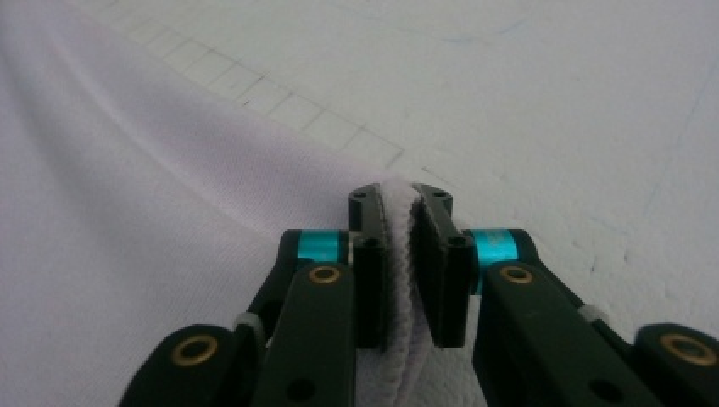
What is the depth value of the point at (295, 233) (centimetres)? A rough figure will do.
8 centimetres
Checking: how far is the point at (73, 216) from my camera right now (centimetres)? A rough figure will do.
14 centimetres
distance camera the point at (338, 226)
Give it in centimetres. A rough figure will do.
10 centimetres
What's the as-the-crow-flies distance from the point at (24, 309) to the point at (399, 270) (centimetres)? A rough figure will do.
13 centimetres
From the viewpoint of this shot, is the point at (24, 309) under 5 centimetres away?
no
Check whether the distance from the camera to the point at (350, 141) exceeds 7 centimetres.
yes
